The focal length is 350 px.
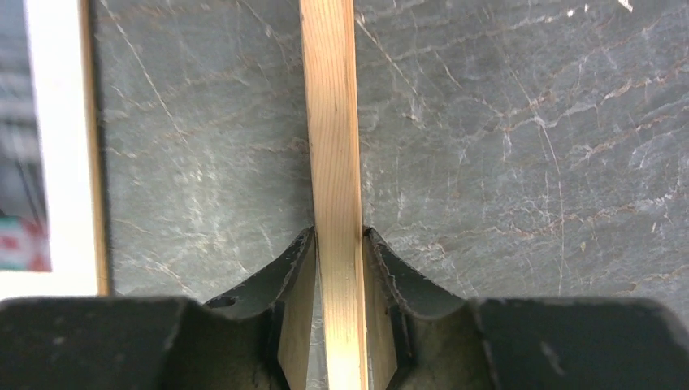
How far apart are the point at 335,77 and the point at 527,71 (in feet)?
0.280

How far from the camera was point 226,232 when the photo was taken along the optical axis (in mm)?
155

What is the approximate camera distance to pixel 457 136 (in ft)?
0.511

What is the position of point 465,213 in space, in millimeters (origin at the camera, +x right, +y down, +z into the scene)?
(58, 8, 166)

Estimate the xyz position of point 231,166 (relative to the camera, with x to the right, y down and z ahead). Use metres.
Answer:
(-0.047, -0.012, 0.148)

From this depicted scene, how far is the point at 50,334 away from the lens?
32 mm

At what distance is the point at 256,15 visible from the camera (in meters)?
0.133

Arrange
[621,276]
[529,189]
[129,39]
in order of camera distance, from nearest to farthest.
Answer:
[129,39], [529,189], [621,276]

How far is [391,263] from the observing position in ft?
0.330

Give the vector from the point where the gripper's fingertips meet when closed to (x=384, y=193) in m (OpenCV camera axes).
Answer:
(0.021, -0.018, 0.009)

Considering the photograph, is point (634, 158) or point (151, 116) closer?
point (151, 116)

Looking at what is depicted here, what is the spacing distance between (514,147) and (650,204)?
8.4cm

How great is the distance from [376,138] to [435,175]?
0.106ft

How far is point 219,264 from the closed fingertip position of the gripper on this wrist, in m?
0.057

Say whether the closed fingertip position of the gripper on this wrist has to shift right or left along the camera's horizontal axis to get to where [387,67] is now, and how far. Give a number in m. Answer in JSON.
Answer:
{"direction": "right", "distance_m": 0.020}

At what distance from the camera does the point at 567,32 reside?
14.9 cm

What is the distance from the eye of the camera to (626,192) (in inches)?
6.83

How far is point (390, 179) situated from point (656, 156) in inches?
5.23

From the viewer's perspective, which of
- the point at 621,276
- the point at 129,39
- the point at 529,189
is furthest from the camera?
the point at 621,276

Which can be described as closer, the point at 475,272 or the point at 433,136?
the point at 433,136

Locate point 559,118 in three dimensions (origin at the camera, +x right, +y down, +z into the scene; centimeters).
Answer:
(9.9, -3.6, 15.9)

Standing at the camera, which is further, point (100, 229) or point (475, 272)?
point (475, 272)

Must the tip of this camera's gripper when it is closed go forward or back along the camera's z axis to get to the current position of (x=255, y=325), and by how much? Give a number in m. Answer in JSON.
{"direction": "back", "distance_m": 0.101}

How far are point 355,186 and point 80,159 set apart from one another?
0.357ft

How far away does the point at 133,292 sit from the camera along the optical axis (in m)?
0.157

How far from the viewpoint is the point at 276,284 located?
0.280 feet

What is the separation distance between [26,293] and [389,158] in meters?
0.166
